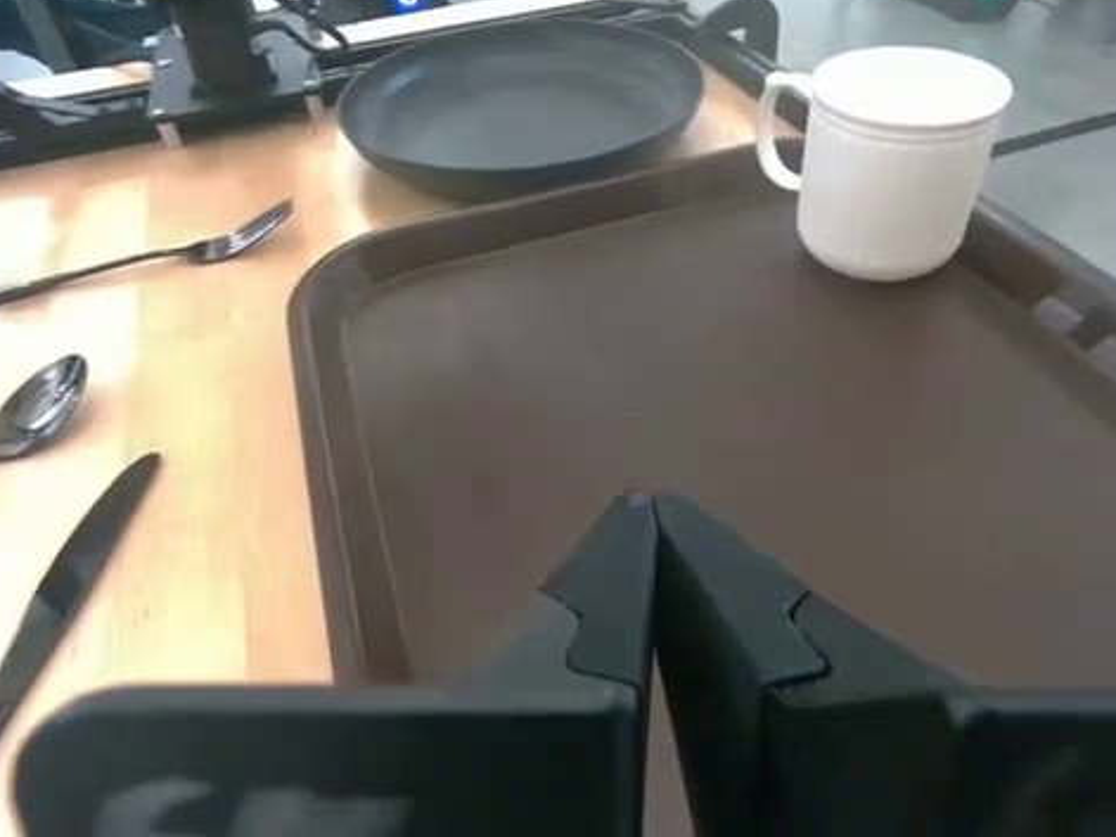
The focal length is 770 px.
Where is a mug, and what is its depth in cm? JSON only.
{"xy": [903, 100], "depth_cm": 34.2}
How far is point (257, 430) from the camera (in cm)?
34.5
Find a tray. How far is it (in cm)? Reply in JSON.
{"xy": [588, 342], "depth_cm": 37.3}
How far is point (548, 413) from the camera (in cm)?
34.0
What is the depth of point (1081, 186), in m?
2.036
